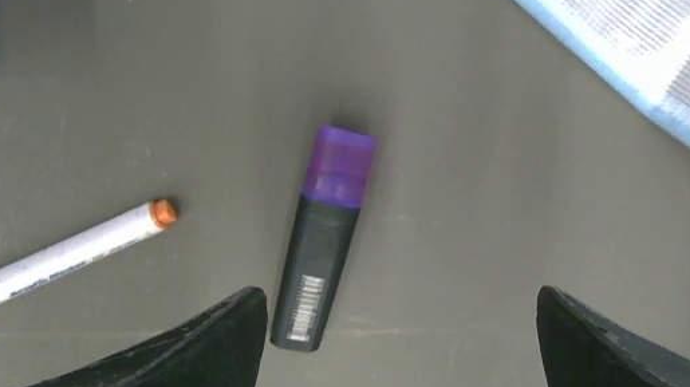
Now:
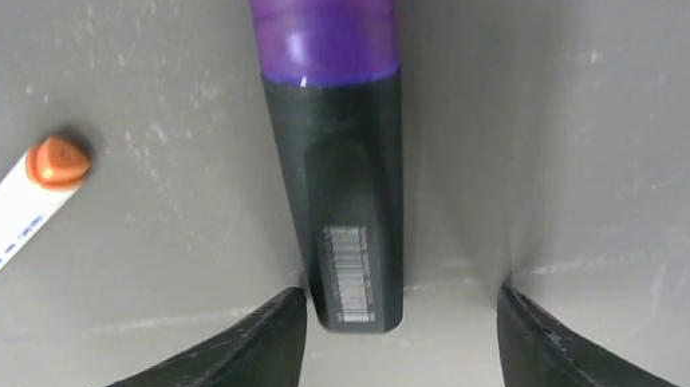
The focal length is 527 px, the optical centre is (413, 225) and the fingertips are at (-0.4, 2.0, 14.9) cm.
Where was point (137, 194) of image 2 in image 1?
[189, 244]
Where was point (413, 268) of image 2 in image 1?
[330, 318]
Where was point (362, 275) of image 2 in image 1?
[312, 308]
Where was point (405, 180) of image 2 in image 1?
[345, 262]
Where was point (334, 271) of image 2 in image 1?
[298, 302]
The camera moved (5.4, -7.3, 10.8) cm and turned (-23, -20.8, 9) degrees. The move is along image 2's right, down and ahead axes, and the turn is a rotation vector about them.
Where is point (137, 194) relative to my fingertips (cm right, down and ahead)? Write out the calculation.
Match in image 1: (189, 244)
Lens distortion: small
Without the rotation = (189, 244) rotated by (23, 20.8, -9) degrees = (376, 50)
Shift in x = 376 - 137 = 239 px
Pixels from centre = 376 - 413 = -37 px
Depth = (focal length · move right - pixels from centre · move ahead) / shift = (527 · 5.4 - (-37) · 10.8) / 239 = (2845.8 - (-399.6)) / 239 = 3245.4 / 239 = 13.6 cm
Right of the camera = (x - centre x) · depth / focal length = (137 - 413) · 13.6 / 527 = -7.1 cm
Down from the camera = (y - centre y) · depth / focal length = (194 - 225) · 13.6 / 527 = -0.8 cm
Offset = (right, down, depth) - fingertips = (-7.1, -0.8, 13.6) - (-0.4, 2.0, 14.9) = (-6.7, -2.8, -1.3) cm
Between the fingers? no
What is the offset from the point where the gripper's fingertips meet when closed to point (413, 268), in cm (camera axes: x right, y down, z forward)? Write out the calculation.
Match in image 1: (330, 318)
Lens distortion: small
Without the rotation = (330, 318) rotated by (23, 20.8, -9) degrees = (524, 98)
Shift in y = 98 - 268 = -170 px
Pixels from centre = 98 - 225 = -127 px
Depth = (focal length · move down - pixels from centre · move ahead) / shift = (527 · (-7.3) - (-127) · 10.8) / (-170) = (-3847.1 - (-1371.6)) / (-170) = -2475.5 / (-170) = 14.6 cm
Right of the camera = (x - centre x) · depth / focal length = (413 - 413) · 14.6 / 527 = 0.0 cm
Down from the camera = (y - centre y) · depth / focal length = (268 - 225) · 14.6 / 527 = 1.2 cm
Offset = (right, down, depth) - fingertips = (0.0, 1.2, 14.6) - (-0.4, 2.0, 14.9) = (0.4, -0.8, -0.3) cm
Between the fingers? yes
